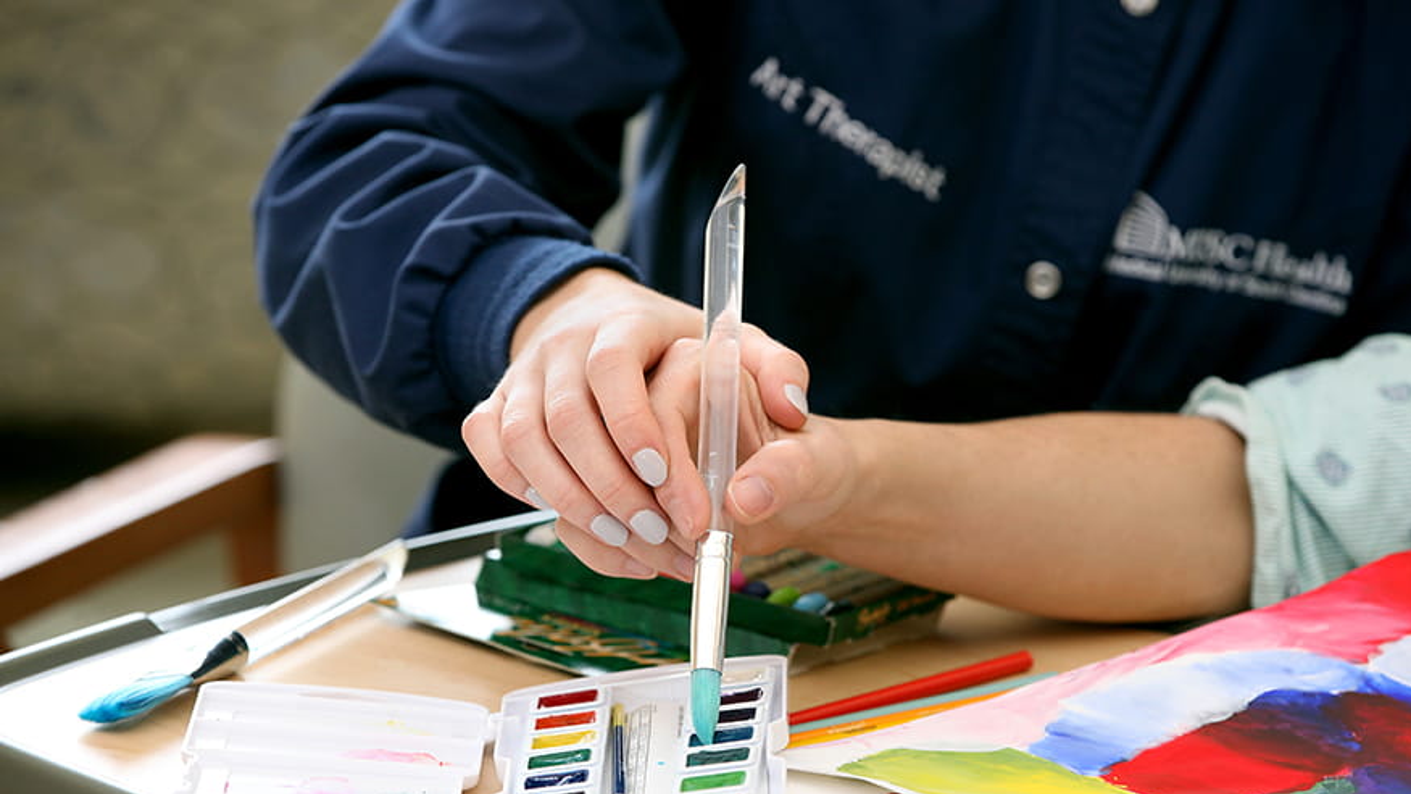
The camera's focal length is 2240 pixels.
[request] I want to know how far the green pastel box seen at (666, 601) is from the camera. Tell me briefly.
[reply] Its depth is about 34.2 inches.
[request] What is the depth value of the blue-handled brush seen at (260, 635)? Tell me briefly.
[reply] Close to 33.0 inches.
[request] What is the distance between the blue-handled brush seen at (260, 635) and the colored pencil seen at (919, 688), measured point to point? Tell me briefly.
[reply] 9.7 inches
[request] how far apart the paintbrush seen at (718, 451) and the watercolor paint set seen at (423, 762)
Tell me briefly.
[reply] Straight line: 6.0 inches.
